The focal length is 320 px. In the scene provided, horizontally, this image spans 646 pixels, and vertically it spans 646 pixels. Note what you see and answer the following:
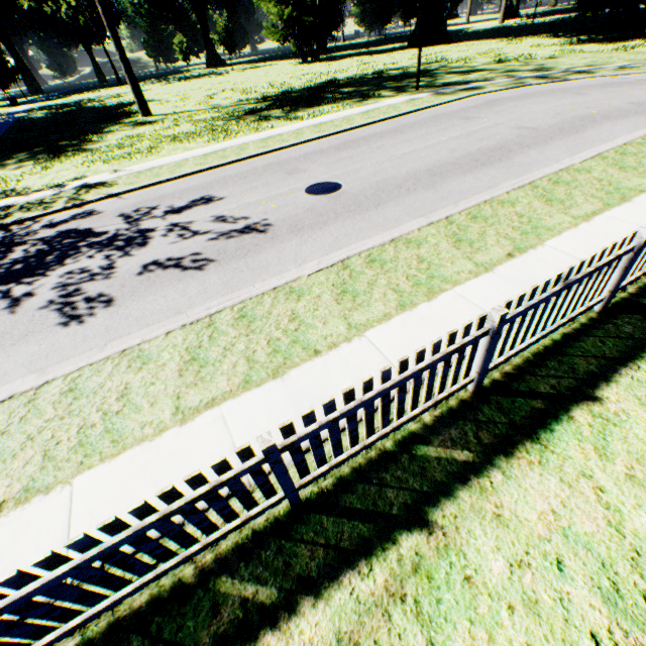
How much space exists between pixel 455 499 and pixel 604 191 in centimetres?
787

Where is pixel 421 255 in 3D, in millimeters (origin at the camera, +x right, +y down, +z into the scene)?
(1882, -1283, 6176)

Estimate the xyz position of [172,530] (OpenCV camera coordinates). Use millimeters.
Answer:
(-1210, 1663, 2590)

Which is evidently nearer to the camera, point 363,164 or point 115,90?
point 363,164

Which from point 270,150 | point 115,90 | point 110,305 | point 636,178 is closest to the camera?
point 110,305

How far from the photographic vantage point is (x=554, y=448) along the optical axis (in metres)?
3.41

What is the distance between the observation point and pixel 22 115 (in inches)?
1492

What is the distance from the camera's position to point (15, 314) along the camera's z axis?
260 inches

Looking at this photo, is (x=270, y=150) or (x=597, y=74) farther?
(x=597, y=74)

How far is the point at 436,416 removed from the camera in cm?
384

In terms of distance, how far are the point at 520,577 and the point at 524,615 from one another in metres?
0.24

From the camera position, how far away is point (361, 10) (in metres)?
71.1

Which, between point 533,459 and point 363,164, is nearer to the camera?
point 533,459

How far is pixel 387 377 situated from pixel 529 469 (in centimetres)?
187

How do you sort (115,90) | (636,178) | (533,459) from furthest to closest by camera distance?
1. (115,90)
2. (636,178)
3. (533,459)

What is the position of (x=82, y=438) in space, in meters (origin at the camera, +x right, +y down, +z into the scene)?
(-3.05, 1.46, 4.09)

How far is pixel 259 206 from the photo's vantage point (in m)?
9.17

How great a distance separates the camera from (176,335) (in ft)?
17.5

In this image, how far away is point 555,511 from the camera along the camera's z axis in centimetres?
300

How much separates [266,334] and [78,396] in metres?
2.80

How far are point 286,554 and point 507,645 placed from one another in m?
1.84

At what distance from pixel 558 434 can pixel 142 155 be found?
1842cm

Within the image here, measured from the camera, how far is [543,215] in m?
6.72
